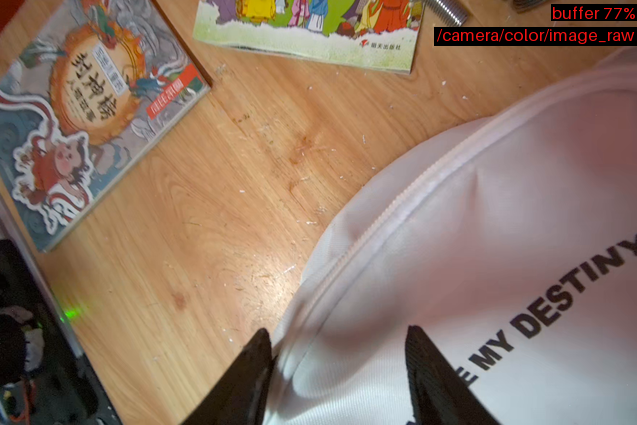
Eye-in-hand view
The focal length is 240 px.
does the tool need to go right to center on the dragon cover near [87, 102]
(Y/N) N
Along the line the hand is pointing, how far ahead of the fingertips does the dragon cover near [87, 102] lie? 19.8 centimetres
